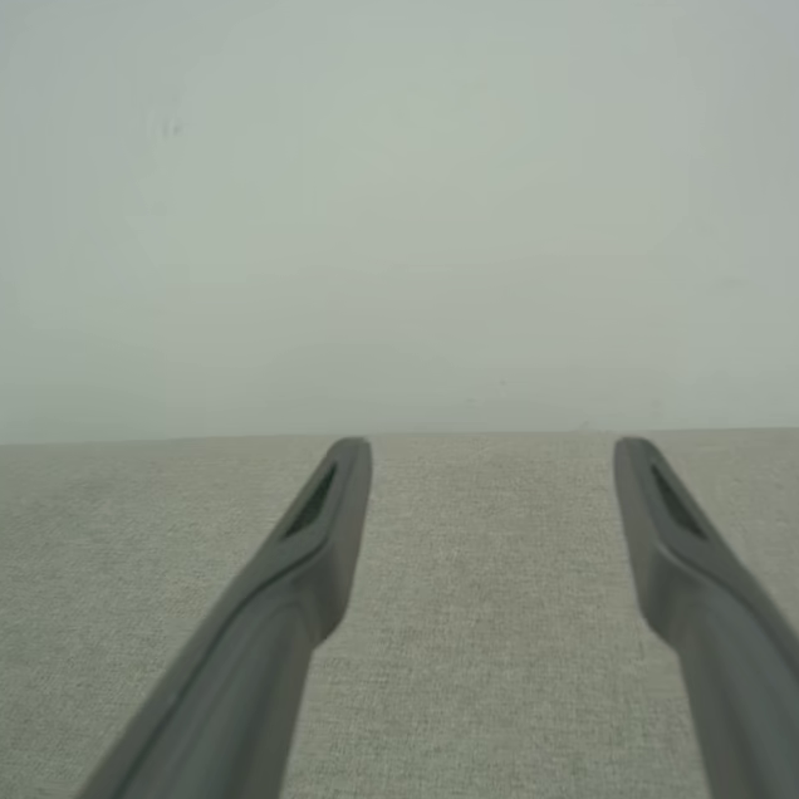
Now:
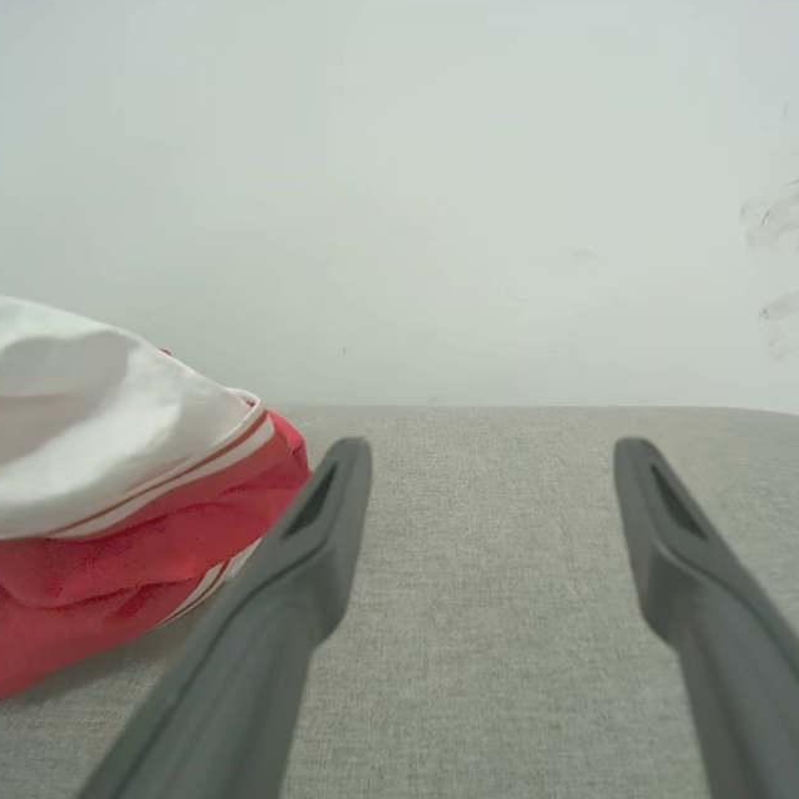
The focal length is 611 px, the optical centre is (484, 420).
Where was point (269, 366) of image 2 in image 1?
[438, 402]
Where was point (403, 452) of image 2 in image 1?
[584, 473]
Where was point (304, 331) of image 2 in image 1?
[469, 369]
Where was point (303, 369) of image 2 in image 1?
[467, 404]
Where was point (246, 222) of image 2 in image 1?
[421, 278]
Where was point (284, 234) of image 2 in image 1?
[453, 285]
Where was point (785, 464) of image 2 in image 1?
out of view
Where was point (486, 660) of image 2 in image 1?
hidden
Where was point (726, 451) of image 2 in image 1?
out of view
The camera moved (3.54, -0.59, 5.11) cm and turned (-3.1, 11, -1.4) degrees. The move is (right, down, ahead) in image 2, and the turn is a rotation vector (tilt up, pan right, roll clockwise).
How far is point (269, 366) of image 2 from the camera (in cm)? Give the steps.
In image 1: (438, 402)
Lens distortion: small
With the camera's turn undone = (438, 402) rotated by (3.1, -11, 1.4) degrees = (317, 365)
Parallax in x = 317 - 269 = 48 px
Pixels from centre = 317 - 484 = -167 px
Depth = (focal length * move right - pixels from centre * move ahead) / parallax = (611 * 3.54 - (-167) * 5.11) / 48 = (2162.94 - (-853.37)) / 48 = 3016.31 / 48 = 62.8 cm
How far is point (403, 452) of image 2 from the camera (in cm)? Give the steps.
In image 1: (584, 473)
Lens distortion: small
With the camera's turn undone = (584, 473) rotated by (3.1, -11, 1.4) degrees = (465, 440)
Parallax in x = 465 - 403 = 62 px
Pixels from centre = 465 - 484 = -19 px
Depth = (focal length * move right - pixels from centre * move ahead) / parallax = (611 * 3.54 - (-19) * 5.11) / 62 = (2162.94 - (-97.09)) / 62 = 2260.03 / 62 = 36.5 cm
